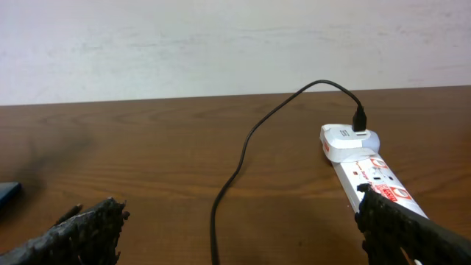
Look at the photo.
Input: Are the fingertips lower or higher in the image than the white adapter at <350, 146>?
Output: Lower.
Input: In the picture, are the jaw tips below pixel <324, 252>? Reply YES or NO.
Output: NO.
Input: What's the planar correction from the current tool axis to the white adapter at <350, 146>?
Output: 15.6 cm to the right, 8.1 cm down.
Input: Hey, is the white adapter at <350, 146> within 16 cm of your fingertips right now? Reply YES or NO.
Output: NO.
